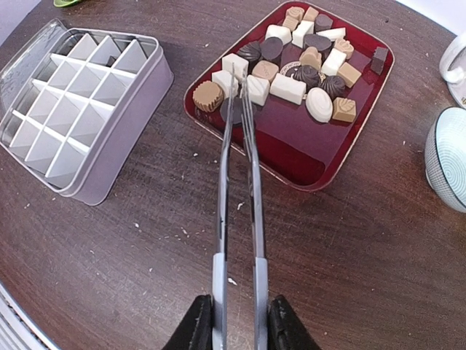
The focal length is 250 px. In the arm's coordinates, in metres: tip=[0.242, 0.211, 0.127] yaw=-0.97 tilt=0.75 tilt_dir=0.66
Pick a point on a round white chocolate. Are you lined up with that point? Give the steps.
Round white chocolate: at (319, 106)
Going straight down, the gripper lands at: (248, 279)
Error right in the image ≈ 0.078 m
Error up in the image ≈ 0.161 m
Image right, in the arm's axes = (cos(yaw), sin(yaw)) = (cos(-0.97), sin(-0.97)) = (0.565, -0.825)
Image up, in the arm's axes = (-sin(yaw), cos(yaw)) = (0.825, 0.565)
Move = error right × image right + error up × image up = 0.078 × (0.565, -0.825) + 0.161 × (0.825, 0.565) = (0.177, 0.027) m
Goal = tip + move = (0.242, 0.211) + (0.177, 0.027) = (0.419, 0.238) m
Distance to move = √(0.177² + 0.027²) = 0.179 m
Lined up (within 0.02 m)? 0.179 ≥ 0.02, so no
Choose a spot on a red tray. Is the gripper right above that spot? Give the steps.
Red tray: at (303, 151)
Going straight down, the gripper lands at: (248, 279)
Error right in the image ≈ 0.057 m
Error up in the image ≈ 0.117 m
Image right, in the arm's axes = (cos(yaw), sin(yaw)) = (cos(-0.97), sin(-0.97)) = (0.565, -0.825)
Image up, in the arm's axes = (-sin(yaw), cos(yaw)) = (0.825, 0.565)
Move = error right × image right + error up × image up = 0.057 × (0.565, -0.825) + 0.117 × (0.825, 0.565) = (0.129, 0.019) m
Goal = tip + move = (0.242, 0.211) + (0.129, 0.019) = (0.371, 0.230) m
Distance to move = √(0.129² + 0.019²) = 0.130 m
Lined up (within 0.02 m)? 0.130 ≥ 0.02, so no
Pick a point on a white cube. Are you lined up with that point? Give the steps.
White cube: at (231, 58)
Going straight down, the gripper lands at: (248, 279)
Error right in the image ≈ -0.010 m
Error up in the image ≈ 0.215 m
Image right, in the arm's axes = (cos(yaw), sin(yaw)) = (cos(-0.97), sin(-0.97)) = (0.565, -0.825)
Image up, in the arm's axes = (-sin(yaw), cos(yaw)) = (0.825, 0.565)
Move = error right × image right + error up × image up = -0.010 × (0.565, -0.825) + 0.215 × (0.825, 0.565) = (0.172, 0.130) m
Goal = tip + move = (0.242, 0.211) + (0.172, 0.130) = (0.414, 0.341) m
Distance to move = √(0.172² + 0.130²) = 0.216 m
Lined up (within 0.02 m)? 0.216 ≥ 0.02, so no
